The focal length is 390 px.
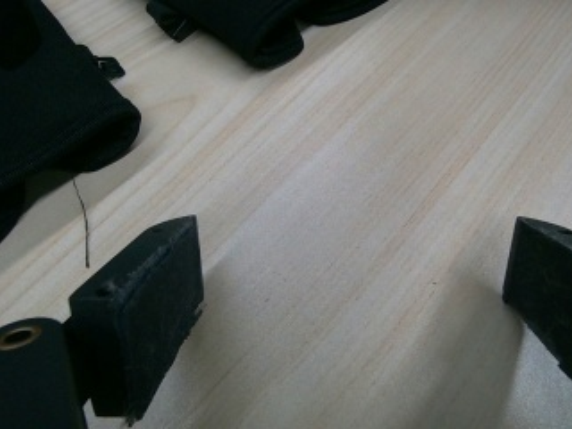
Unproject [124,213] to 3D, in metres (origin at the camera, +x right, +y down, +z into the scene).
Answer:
(-0.048, 0.000, 0.121)

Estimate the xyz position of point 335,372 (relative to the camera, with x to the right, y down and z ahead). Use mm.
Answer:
(12, 39, 95)

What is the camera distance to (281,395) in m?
0.094

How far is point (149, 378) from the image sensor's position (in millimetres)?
69

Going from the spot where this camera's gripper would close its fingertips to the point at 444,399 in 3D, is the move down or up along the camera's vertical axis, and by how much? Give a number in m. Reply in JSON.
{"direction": "down", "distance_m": 0.037}

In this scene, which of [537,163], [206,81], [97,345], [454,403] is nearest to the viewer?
[97,345]

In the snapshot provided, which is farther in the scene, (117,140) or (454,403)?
(117,140)

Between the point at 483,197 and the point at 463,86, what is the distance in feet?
0.153

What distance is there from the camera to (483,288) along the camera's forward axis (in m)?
0.101

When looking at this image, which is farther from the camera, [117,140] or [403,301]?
[117,140]

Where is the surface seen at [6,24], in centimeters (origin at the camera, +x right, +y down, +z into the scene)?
(-10.2, -7.0, 15.1)

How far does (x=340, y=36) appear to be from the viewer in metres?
0.152

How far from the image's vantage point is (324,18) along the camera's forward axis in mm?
153

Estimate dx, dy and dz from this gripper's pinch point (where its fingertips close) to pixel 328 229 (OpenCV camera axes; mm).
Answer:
(-7, -3, 1)

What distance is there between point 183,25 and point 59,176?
0.238ft

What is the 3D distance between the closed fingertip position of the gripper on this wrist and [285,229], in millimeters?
20

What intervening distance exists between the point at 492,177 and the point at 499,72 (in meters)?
0.048

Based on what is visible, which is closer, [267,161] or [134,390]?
[134,390]

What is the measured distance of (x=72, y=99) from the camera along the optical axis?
0.397 ft

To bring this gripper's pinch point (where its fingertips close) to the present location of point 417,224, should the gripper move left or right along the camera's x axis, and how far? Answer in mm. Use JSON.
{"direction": "right", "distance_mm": 19}

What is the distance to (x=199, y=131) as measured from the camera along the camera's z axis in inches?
5.27

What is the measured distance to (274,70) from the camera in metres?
0.145

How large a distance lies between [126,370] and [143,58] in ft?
0.414

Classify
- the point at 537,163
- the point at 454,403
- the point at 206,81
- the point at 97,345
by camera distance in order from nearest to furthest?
the point at 97,345
the point at 454,403
the point at 537,163
the point at 206,81

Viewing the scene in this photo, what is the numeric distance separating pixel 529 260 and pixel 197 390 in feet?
0.271

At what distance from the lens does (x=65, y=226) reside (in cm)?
12.0

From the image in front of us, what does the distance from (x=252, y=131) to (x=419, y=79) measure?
2.51 inches
